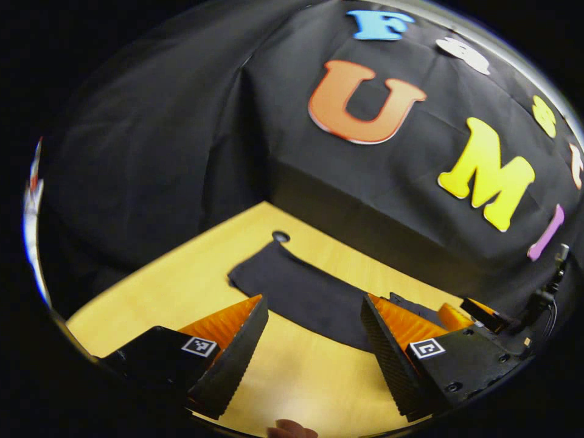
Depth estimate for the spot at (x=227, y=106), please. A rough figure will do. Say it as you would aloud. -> Five hundred thirty-two millimetres.
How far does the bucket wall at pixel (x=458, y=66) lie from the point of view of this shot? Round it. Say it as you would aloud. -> Bucket wall not visible.
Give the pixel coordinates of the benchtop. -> (x=280, y=236)
